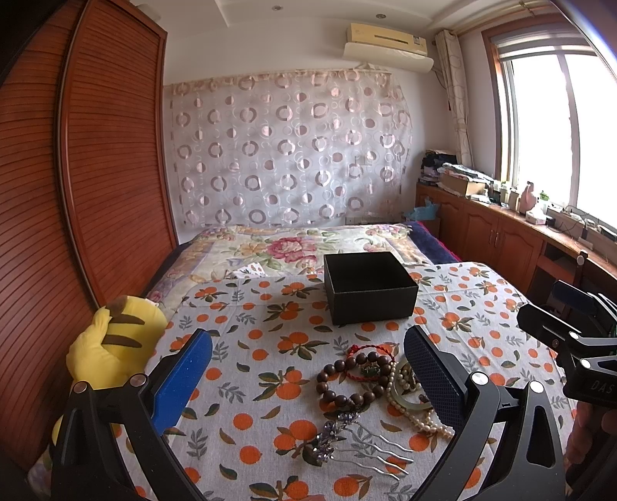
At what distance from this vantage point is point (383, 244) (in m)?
1.297

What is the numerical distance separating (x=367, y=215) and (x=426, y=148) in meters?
0.970

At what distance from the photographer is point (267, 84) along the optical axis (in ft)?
5.690

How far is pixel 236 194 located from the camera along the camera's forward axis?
6.915ft

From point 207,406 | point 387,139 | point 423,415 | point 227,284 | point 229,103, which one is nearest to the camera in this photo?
point 423,415

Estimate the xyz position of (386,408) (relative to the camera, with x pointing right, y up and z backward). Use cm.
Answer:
(8.3, -16.5, -20.0)

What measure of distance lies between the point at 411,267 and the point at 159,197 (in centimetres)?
124.3

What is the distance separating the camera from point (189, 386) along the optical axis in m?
0.078

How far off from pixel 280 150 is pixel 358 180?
2.533 ft

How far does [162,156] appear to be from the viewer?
1075 mm

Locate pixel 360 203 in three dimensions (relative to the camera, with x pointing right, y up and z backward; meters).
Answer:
(0.504, 0.458, -2.232)

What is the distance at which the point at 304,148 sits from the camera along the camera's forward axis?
2.009 m

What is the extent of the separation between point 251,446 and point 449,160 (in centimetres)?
243.5

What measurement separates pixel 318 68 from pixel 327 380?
2.351m

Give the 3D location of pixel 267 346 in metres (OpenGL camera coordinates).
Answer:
(-0.056, -0.129, -0.298)

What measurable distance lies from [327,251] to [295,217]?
1091 mm

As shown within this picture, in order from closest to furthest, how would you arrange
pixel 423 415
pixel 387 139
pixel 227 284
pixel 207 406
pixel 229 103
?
pixel 423 415 → pixel 207 406 → pixel 227 284 → pixel 229 103 → pixel 387 139

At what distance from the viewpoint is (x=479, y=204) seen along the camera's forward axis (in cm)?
135.2

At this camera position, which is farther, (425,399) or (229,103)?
(229,103)

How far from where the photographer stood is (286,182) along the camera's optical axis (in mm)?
2114

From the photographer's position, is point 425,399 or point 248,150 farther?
point 248,150

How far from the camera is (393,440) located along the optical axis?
16.3cm

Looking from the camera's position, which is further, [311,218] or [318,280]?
[311,218]
